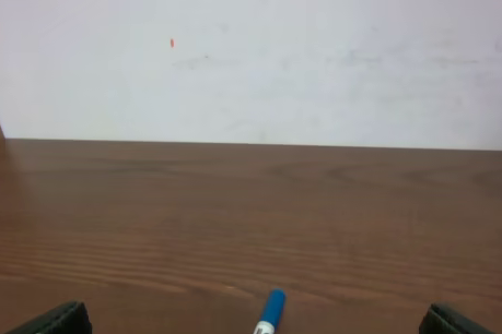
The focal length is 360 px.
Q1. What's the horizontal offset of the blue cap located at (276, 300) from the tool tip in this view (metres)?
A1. Close to 0.021 metres to the right.

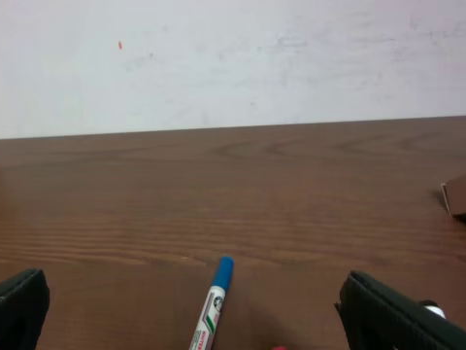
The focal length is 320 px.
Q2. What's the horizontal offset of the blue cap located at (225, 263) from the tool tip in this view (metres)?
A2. Close to 0.034 metres to the right.

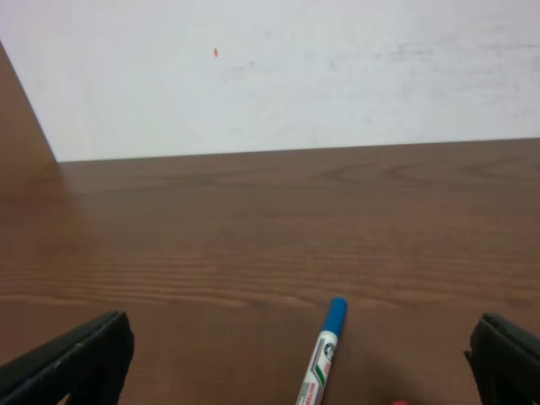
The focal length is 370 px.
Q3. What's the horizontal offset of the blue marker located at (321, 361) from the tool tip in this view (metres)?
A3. Close to 0.017 metres to the right.

